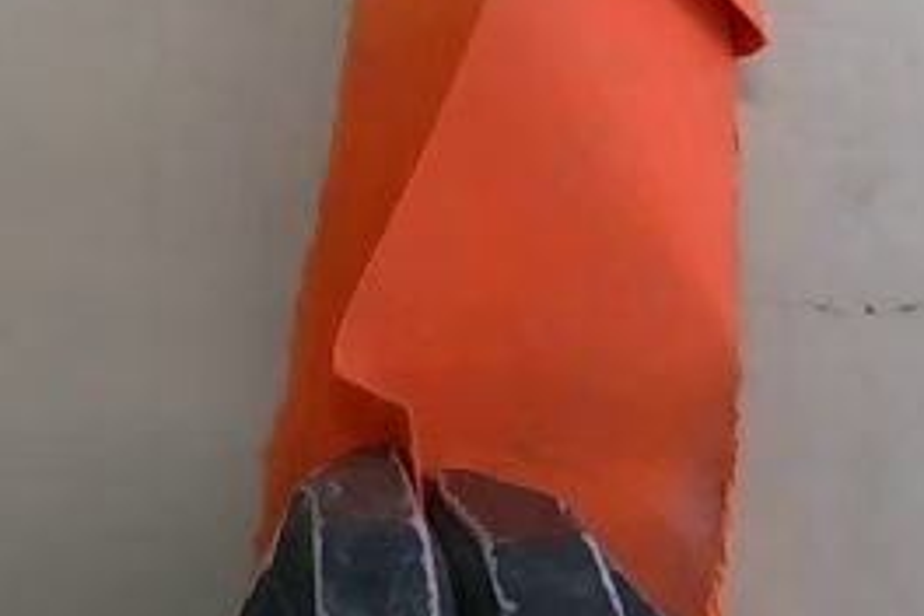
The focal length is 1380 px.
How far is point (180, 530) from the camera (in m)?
0.10
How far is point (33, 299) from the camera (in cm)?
10.9
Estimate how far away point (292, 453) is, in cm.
10.7
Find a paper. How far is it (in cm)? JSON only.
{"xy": [558, 225], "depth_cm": 11.3}
